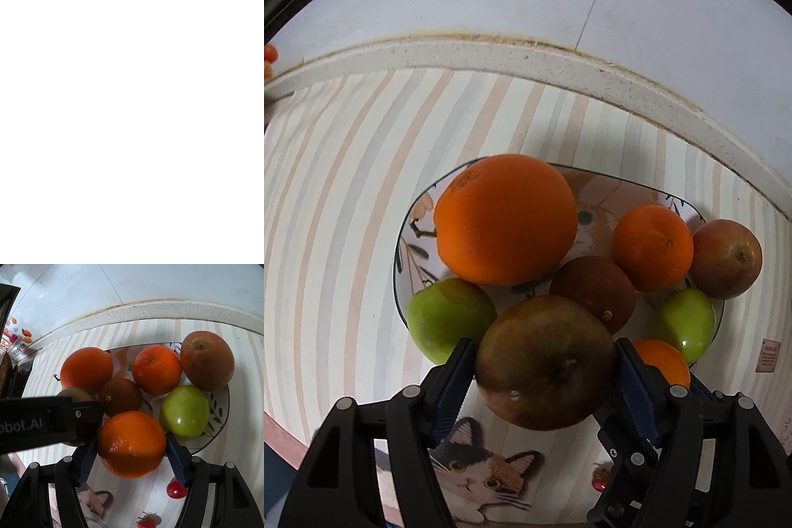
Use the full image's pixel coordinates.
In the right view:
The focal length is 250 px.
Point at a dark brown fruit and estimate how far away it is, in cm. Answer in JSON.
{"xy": [594, 293], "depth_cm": 13.7}
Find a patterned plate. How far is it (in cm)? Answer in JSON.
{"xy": [627, 191], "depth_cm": 18.3}
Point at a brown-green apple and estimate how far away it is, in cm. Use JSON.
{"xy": [546, 362], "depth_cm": 8.9}
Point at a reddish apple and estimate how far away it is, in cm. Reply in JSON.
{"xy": [726, 258], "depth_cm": 13.9}
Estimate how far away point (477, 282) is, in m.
0.132
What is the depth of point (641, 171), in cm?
21.3
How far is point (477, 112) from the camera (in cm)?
19.1
